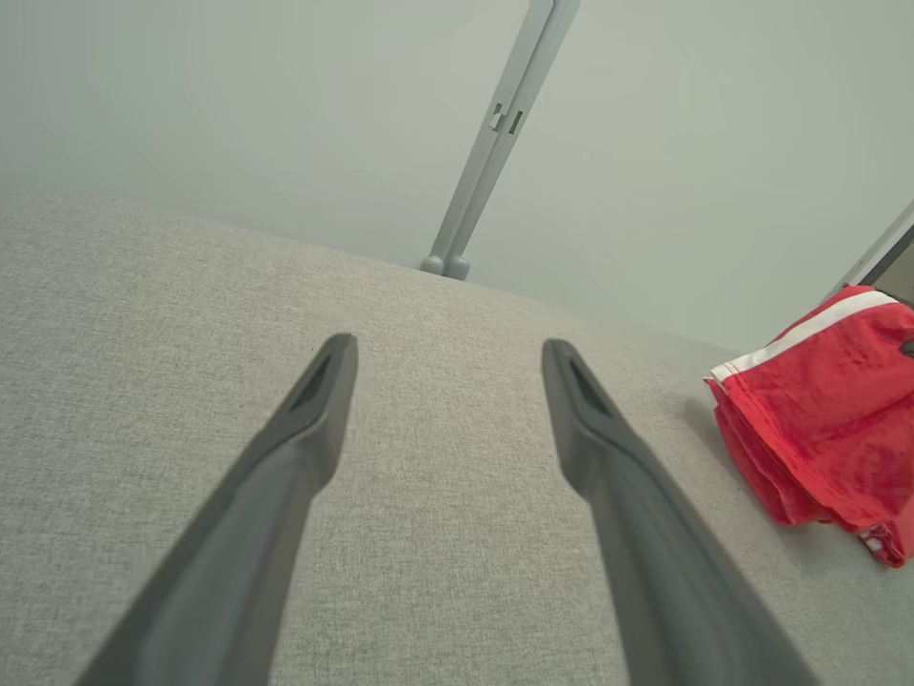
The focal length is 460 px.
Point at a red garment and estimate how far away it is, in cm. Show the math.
Pixel: (856, 425)
Endpoints: (800, 319), (912, 501)
Size in pixels = √((912 − 800)² + (501 − 319)²) = 214 px
Actual size ≈ 14.1 cm
Distance = focal length × actual size ÷ size in pixels = 460 × 14.1 ÷ 214 = 30.3 cm
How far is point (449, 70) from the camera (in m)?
0.614
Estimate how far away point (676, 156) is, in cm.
76.5
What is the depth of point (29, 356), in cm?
22.3
